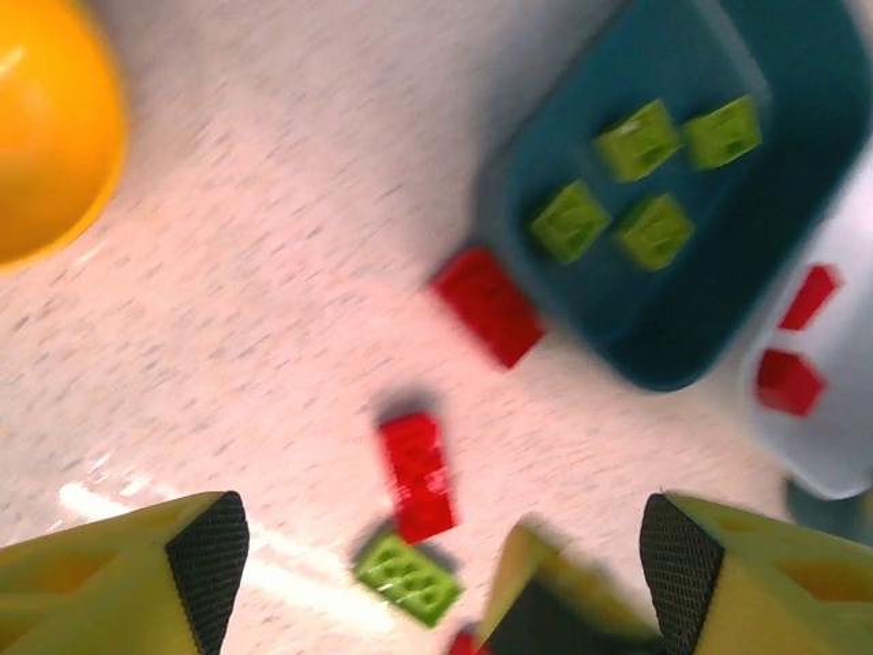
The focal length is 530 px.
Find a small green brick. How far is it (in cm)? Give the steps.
Position in the image: (419, 587)
Endpoints: (392, 602), (423, 557)
Apparent span = √((423 − 392)² + (602 − 557)²) = 55 px
Actual span ≈ 3.0 cm
Depth = focal length × actual span / apparent span = 530 × 3.0 / 55 = 28.9 cm
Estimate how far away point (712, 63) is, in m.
0.337
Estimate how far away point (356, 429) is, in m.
0.289
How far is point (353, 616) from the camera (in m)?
0.303
